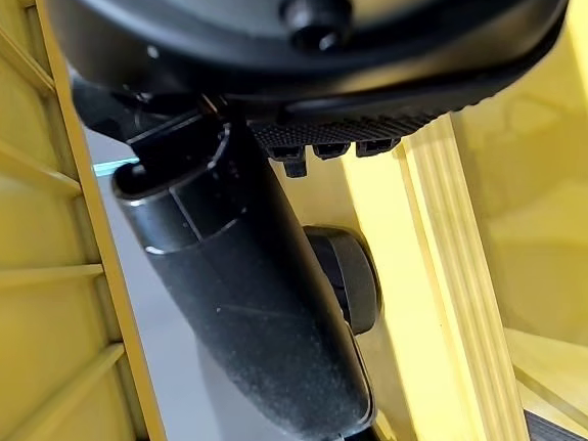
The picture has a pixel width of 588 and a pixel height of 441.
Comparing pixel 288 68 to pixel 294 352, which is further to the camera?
pixel 294 352

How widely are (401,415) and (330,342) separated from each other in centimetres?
38.1

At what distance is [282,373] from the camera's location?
0.231 ft

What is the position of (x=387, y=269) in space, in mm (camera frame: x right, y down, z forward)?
(97, 51, 321)

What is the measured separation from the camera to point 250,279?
0.060m

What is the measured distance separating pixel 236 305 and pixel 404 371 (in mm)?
339

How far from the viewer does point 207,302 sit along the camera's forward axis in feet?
0.199

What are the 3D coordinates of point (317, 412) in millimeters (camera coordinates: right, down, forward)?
(6, 49, 77)

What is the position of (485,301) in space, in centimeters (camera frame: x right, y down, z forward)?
(15.8, 6.7, 25.4)

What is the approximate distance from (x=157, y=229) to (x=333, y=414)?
63mm

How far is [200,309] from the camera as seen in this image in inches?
2.43

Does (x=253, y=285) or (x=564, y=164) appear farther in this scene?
(x=564, y=164)

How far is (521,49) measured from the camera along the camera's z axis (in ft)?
0.164

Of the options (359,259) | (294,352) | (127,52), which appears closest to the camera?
(127,52)

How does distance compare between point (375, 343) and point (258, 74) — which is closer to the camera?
point (258, 74)

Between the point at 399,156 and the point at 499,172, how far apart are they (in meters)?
0.417

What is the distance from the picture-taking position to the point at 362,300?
338 millimetres

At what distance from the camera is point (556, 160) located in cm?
46.6

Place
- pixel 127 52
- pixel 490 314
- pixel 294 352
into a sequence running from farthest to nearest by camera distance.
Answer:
pixel 490 314 → pixel 294 352 → pixel 127 52

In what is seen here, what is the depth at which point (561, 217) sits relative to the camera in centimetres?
48.2

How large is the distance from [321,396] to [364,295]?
0.276 meters

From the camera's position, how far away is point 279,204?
63 mm
